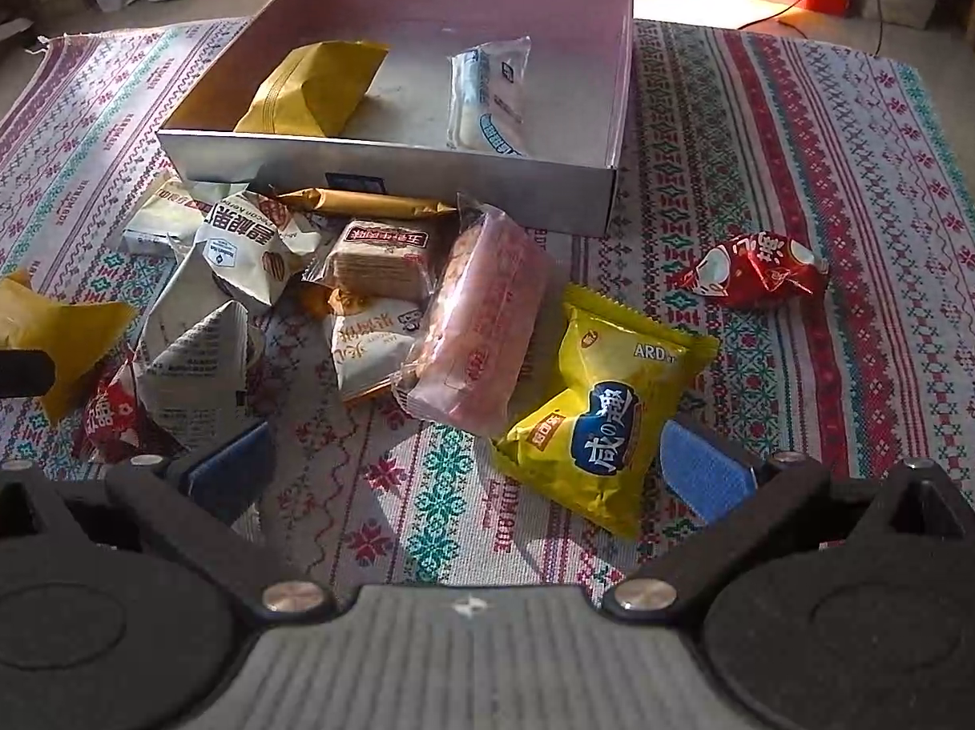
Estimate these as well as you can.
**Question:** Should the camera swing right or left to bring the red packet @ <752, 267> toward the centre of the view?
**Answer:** right

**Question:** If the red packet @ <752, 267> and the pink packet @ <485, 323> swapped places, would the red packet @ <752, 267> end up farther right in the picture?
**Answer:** no

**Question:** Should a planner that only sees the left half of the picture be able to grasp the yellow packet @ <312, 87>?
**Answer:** yes

